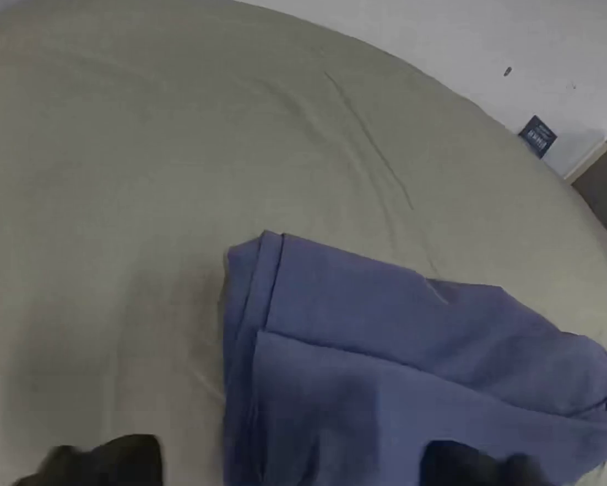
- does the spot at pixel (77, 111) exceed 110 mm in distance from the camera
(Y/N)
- Y.
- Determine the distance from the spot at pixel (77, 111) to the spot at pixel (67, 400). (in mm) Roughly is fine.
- 232 mm.
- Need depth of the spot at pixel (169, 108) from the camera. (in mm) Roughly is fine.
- 247 mm.
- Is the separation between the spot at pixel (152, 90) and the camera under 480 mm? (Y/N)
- Y.
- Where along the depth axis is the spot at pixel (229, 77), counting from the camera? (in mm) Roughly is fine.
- 319 mm.
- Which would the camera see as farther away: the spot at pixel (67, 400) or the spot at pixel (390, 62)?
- The spot at pixel (390, 62).
